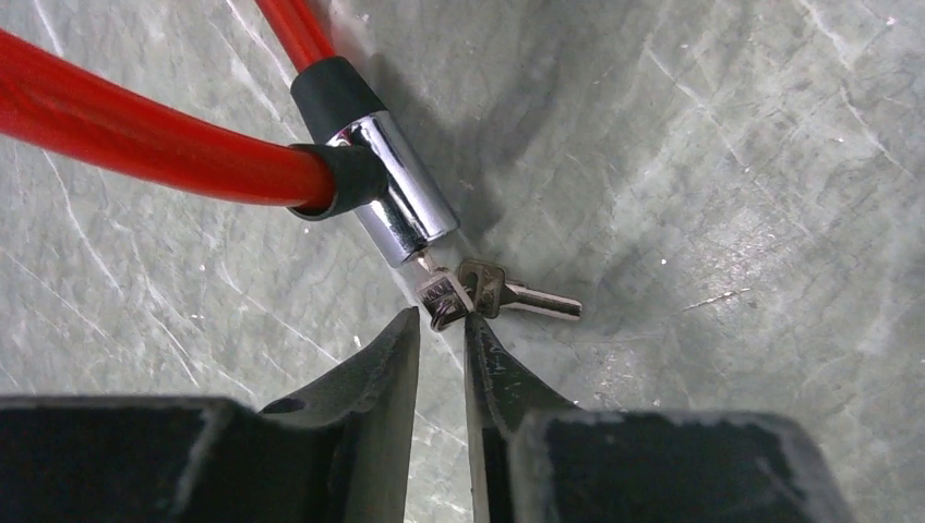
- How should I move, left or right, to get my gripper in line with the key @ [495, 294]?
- The key @ [495, 294]? right.
